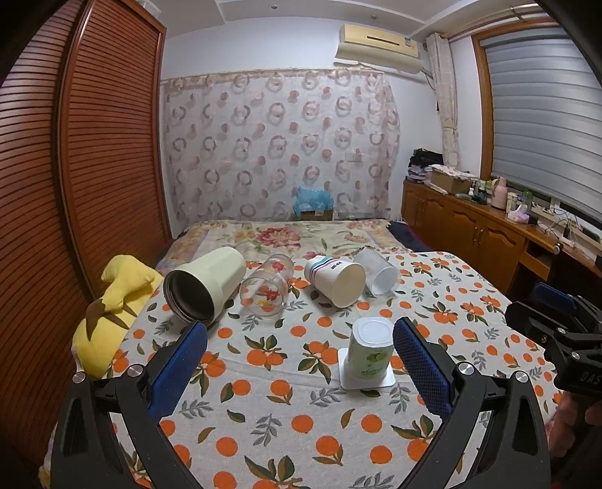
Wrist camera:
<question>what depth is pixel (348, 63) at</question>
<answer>approx. 1.66 meters</answer>
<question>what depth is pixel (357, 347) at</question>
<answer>approx. 0.21 meters</answer>
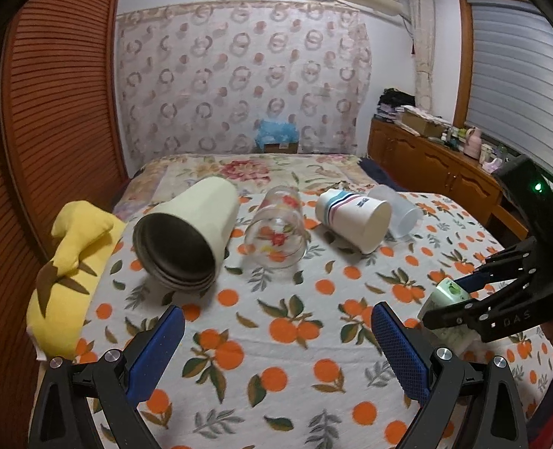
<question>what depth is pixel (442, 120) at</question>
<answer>approx. 1.47 meters</answer>
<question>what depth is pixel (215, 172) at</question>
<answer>approx. 1.19 meters</answer>
